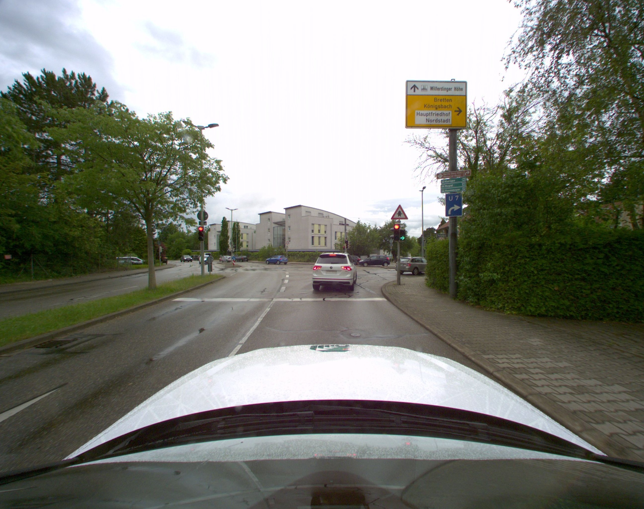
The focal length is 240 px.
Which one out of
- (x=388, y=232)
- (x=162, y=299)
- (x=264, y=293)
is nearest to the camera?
(x=162, y=299)

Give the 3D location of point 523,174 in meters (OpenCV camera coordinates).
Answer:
(4.59, -1.81, 5.63)

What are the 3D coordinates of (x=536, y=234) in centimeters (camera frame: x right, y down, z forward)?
(472, -41, 542)

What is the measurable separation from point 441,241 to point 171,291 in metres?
10.5

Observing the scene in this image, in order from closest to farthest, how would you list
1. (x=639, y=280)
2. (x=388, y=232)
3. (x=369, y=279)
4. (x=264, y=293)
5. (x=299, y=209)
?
(x=639, y=280), (x=264, y=293), (x=369, y=279), (x=299, y=209), (x=388, y=232)

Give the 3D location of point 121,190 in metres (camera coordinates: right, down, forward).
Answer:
(-6.22, -1.89, 7.32)

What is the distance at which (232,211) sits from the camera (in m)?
38.2

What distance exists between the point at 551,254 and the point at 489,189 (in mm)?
1962

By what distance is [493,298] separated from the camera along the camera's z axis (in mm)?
6197

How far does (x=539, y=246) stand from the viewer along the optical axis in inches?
213

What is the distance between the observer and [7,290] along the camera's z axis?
11676mm

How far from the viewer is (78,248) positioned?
17532 mm

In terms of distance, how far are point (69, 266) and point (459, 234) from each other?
973 inches

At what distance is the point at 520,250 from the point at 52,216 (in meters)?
23.2

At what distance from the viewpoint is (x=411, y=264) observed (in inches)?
762

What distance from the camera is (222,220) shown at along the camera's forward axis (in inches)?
2960

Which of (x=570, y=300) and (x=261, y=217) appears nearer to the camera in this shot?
(x=570, y=300)

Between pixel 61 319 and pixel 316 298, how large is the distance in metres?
6.28

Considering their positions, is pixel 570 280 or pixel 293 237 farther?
pixel 293 237

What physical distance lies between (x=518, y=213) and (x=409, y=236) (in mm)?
70277

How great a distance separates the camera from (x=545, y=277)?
5.36m

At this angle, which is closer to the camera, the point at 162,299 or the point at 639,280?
the point at 639,280

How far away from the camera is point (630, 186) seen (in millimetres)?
4534
